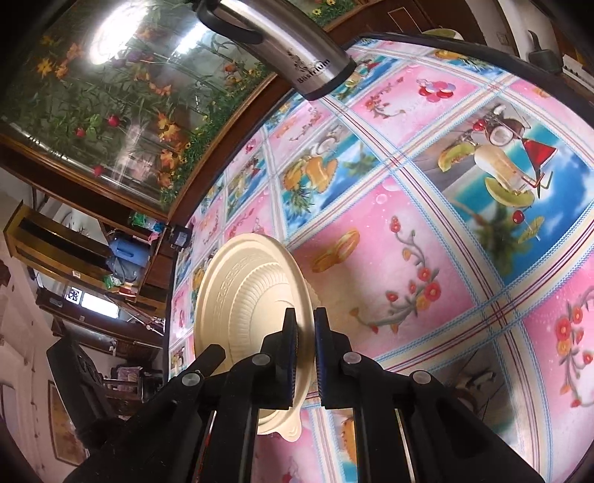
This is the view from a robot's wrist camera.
From where the picture was taken, the spot at (370, 318) is about 0.150 meters away.
Comparing how far the spot at (437, 311) and the spot at (451, 376) are from the camera, the farther is the spot at (437, 311).
The spot at (284, 337) sits 0.094 meters from the camera.
The estimated depth of the spot at (254, 259) from the camera is 0.185 meters.
The distance of the spot at (370, 318) from the spot at (451, 376) is about 0.070 meters.
The spot at (129, 202) appears at a camera distance of 1.155 meters.
The camera's distance to the spot at (219, 132) comes out to 1.051 meters.
